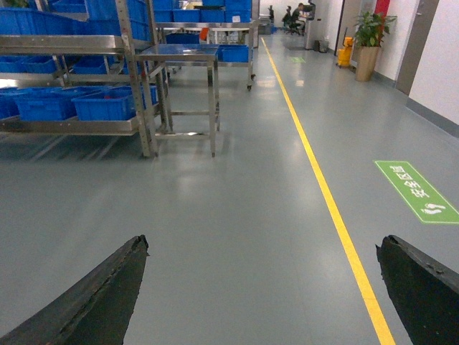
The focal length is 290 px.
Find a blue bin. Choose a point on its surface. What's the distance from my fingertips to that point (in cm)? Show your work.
Where the fingertips would meet: pixel (260, 243), depth ≈ 10.1 cm
Blue bin: pixel (112, 104), depth ≈ 197.3 cm
Forward = object depth − fingertip depth = 197.3 − 10.1 = 187.2 cm
Right of the fingertips ≈ -85.1 cm
Down from the fingertips ≈ -53.0 cm
Distance = √(forward² + right² + down²) = √(187.2² + (-85.1)² + (-53.0)²) = 212.4 cm
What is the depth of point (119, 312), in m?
0.08
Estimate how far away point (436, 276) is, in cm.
8.0
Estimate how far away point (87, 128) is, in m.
2.04
